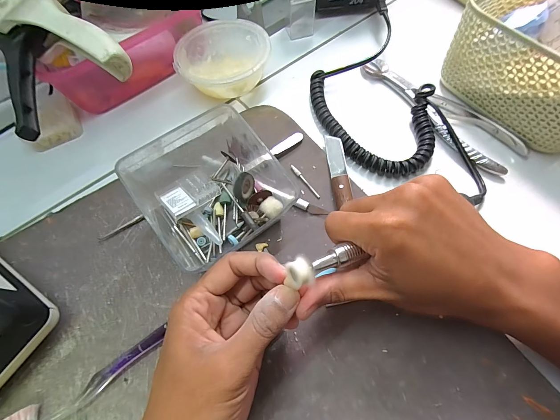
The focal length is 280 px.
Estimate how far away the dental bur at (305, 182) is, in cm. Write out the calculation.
Endpoints: (290, 165), (320, 198)
Actual size: about 4.2 cm
Apparent size = sqrt((320 - 290)^2 + (198 - 165)^2) = 45 px
Distance from the camera = focal length * actual size / apparent size = 280 * 4.2 / 45 = 26.1 cm
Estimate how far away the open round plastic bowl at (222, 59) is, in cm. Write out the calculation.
Endpoints: (173, 56), (269, 56)
Actual size: about 10.9 cm
Apparent size = 269 - 173 = 96 px
Distance from the camera = focal length * actual size / apparent size = 280 * 10.9 / 96 = 31.8 cm
